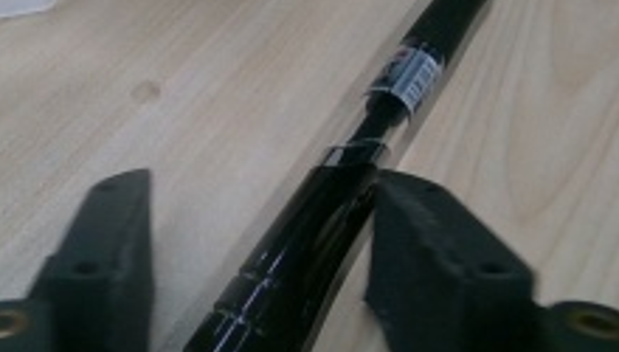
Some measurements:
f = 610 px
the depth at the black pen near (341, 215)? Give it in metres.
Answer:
0.122
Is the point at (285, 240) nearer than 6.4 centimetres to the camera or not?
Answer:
No
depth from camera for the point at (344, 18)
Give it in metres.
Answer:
0.159
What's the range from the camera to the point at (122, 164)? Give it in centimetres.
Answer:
12.0
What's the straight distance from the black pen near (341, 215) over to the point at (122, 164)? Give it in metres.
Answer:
0.045
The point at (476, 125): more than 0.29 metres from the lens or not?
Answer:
No
